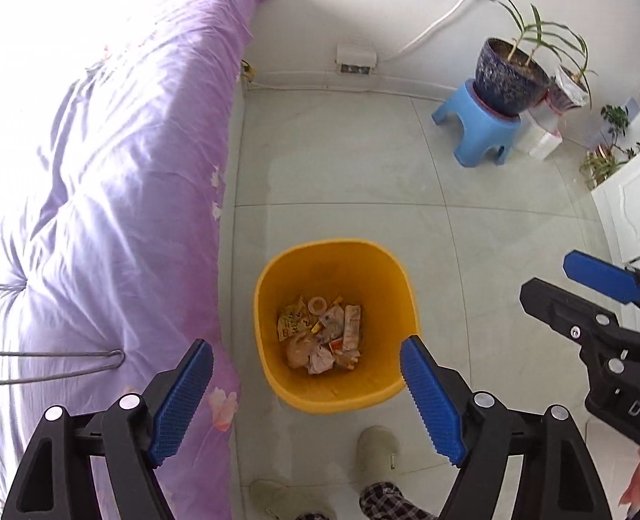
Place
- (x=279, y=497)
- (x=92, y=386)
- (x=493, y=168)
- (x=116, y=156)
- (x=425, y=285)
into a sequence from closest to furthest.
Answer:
(x=92, y=386) < (x=116, y=156) < (x=279, y=497) < (x=425, y=285) < (x=493, y=168)

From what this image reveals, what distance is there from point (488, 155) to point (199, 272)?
112.6cm

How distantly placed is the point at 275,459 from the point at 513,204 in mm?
1143

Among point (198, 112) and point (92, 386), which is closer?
point (92, 386)

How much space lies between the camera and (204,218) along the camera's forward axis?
0.355m

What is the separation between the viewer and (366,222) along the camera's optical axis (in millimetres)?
828

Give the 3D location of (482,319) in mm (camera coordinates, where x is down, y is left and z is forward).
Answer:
(174, -488, 761)

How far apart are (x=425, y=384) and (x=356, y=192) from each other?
0.808m

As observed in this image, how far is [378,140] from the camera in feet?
3.064

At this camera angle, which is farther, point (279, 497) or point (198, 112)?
point (279, 497)

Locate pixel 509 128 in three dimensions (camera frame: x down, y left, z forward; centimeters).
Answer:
(-43.7, -63.4, 74.9)

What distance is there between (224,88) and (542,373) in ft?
3.894

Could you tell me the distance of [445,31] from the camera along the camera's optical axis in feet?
2.370

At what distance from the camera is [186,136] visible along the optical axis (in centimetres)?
32.9

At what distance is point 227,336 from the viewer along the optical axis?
2.225 ft

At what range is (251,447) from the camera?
2.004ft

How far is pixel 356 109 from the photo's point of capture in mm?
979

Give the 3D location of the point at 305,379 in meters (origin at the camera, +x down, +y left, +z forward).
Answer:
(0.217, 0.025, 0.500)

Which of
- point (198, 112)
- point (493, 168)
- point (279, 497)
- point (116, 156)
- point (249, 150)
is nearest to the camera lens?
point (116, 156)

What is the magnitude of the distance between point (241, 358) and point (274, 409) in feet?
0.505

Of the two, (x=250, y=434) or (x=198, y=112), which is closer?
(x=198, y=112)

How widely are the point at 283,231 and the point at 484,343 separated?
677 millimetres

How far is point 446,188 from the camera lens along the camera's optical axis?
89.3cm
